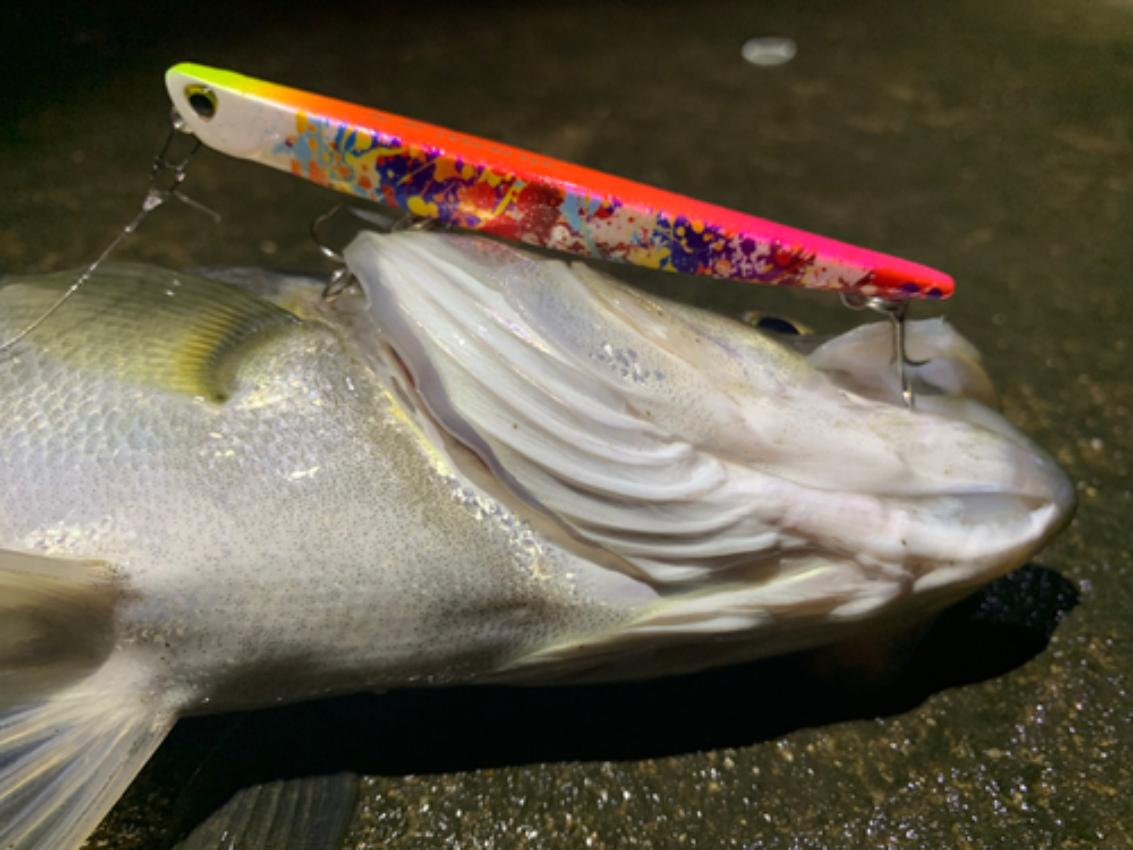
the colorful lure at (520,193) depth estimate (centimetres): 17.5
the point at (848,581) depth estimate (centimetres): 17.3
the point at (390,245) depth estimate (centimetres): 17.6
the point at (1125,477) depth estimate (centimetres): 25.5
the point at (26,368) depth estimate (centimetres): 17.2
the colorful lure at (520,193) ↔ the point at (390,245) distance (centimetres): 2.2
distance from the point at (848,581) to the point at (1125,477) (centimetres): 12.0
